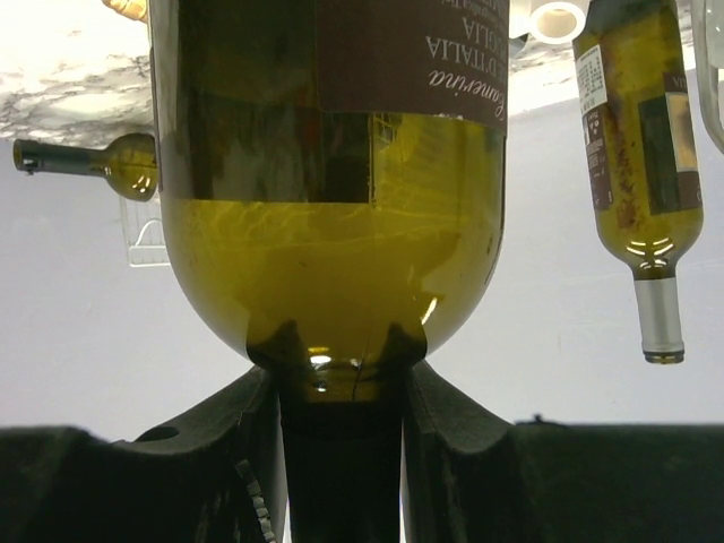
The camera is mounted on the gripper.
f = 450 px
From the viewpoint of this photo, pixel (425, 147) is 3 in away.
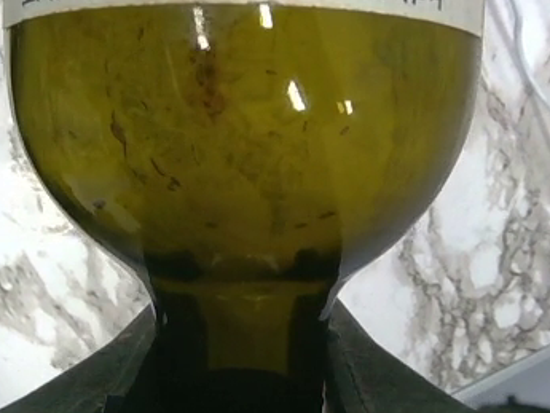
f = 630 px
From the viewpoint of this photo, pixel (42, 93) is 3 in away.
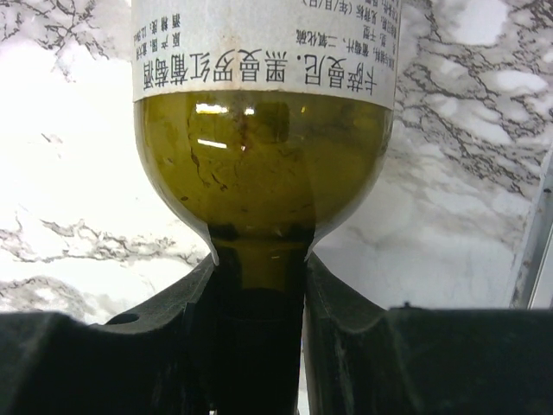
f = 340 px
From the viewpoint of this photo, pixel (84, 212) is 8 in away.
